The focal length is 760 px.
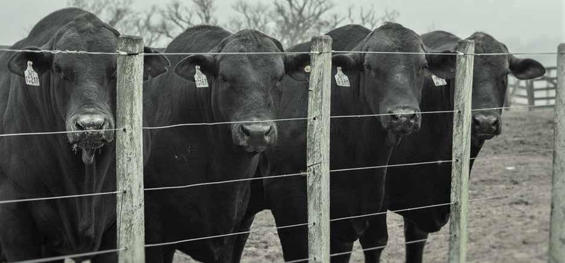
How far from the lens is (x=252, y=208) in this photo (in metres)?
7.00

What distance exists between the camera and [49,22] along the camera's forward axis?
595 centimetres

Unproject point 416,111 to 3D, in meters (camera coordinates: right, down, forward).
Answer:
(1.00, -0.15, 5.68)

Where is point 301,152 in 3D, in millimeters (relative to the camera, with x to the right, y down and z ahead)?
(158, 179, 6426)

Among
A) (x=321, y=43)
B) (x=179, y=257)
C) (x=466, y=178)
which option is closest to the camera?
(x=321, y=43)

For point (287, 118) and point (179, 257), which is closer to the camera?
point (287, 118)

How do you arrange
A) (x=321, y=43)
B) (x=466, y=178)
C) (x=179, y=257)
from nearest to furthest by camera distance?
(x=321, y=43)
(x=466, y=178)
(x=179, y=257)

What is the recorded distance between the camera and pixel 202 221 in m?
6.04

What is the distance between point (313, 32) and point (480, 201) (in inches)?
1929

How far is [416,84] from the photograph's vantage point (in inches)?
240

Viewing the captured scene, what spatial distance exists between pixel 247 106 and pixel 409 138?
2264mm

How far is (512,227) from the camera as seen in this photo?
29.0 ft

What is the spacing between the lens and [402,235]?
9.35 meters

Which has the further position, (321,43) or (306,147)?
(306,147)

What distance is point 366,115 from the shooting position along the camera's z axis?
19.6 ft

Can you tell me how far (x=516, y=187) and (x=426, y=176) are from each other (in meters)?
5.17

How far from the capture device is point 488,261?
7.21 m

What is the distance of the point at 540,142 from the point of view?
15758 millimetres

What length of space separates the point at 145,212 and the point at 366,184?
1.83 m

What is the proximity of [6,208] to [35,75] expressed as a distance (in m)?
0.96

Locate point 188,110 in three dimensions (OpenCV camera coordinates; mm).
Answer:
(-749, -168, 6047)

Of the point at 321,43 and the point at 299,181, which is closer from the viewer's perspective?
the point at 321,43

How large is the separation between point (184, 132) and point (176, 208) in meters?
0.61
